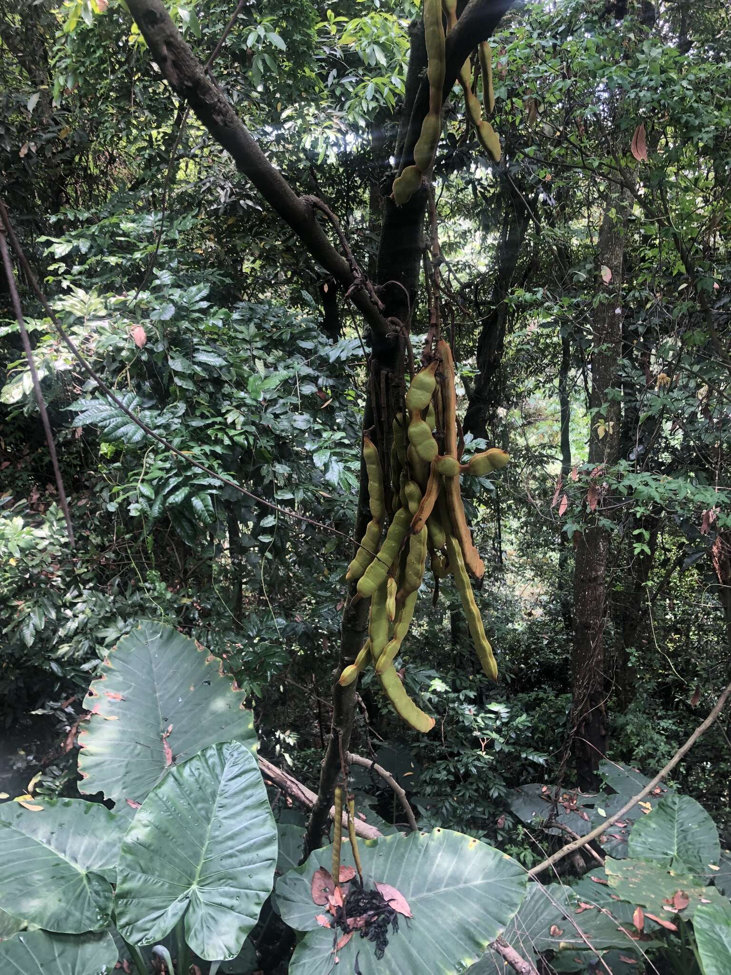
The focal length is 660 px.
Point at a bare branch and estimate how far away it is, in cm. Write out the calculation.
Location: (389, 782)
Opposite edges: (351, 752), (418, 828)
Size in pixels = sqrt((418 - 351)^2 + (828 - 752)^2) = 101 px
Real size ≈ 24.6 cm
Distance from the camera = focal length * real size / size in pixels = 660 * 24.6 / 101 = 160.8 cm
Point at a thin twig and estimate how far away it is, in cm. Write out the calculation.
Location: (310, 797)
Opposite edges: (257, 760), (379, 839)
Size in pixels = sqrt((379 - 257)^2 + (839 - 760)^2) = 145 px
Real size ≈ 39.8 cm
Distance from the camera = focal length * real size / size in pixels = 660 * 39.8 / 145 = 181.2 cm
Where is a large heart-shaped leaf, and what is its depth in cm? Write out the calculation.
Location: (200, 855)
Opposite edges: (159, 939), (237, 742)
Size in pixels = sqrt((237 - 159)^2 + (939 - 742)^2) = 212 px
Real size ≈ 43.8 cm
Distance from the camera = focal length * real size / size in pixels = 660 * 43.8 / 212 = 136.4 cm
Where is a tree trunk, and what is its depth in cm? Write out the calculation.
Location: (596, 531)
Opposite edges: (586, 789), (615, 194)
Size in pixels = sqrt((615 - 586)^2 + (789 - 194)^2) = 596 px
Real size ≈ 301.4 cm
Distance from the camera = focal length * real size / size in pixels = 660 * 301.4 / 596 = 333.8 cm
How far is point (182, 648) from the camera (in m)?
1.793
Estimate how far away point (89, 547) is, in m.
2.247
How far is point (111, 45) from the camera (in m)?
2.375
